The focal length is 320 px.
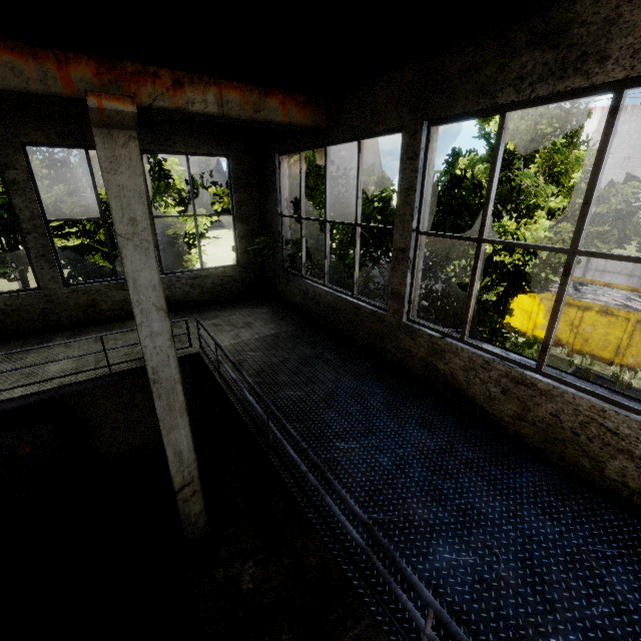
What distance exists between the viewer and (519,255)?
841 cm

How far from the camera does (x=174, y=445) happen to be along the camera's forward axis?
18.8 feet

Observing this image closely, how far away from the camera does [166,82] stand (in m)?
4.07

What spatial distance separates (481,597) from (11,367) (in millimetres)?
7196

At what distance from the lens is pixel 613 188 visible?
884 cm

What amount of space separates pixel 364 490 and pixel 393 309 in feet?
8.85

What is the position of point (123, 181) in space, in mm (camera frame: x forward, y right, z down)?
(4148, -2547, -1795)

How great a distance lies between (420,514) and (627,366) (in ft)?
53.9

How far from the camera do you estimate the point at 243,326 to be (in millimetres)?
7090

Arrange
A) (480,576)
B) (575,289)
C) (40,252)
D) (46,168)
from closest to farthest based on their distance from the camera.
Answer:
1. (480,576)
2. (40,252)
3. (46,168)
4. (575,289)

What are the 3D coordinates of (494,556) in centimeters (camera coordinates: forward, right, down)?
(261, 141, 192)

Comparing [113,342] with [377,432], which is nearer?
[377,432]

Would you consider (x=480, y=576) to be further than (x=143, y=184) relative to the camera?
No

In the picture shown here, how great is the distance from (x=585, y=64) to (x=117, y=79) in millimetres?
4790

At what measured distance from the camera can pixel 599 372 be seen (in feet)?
45.6

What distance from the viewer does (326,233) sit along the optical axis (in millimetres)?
6227

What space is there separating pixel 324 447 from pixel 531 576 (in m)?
2.08

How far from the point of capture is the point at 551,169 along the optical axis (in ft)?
30.8

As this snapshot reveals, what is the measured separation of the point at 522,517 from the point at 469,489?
464 millimetres

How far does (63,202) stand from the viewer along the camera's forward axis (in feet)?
32.6

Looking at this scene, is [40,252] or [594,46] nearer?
[594,46]

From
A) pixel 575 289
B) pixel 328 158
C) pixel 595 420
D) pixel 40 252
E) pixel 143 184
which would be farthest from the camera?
pixel 575 289

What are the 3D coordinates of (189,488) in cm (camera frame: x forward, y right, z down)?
(618, -252, 323)
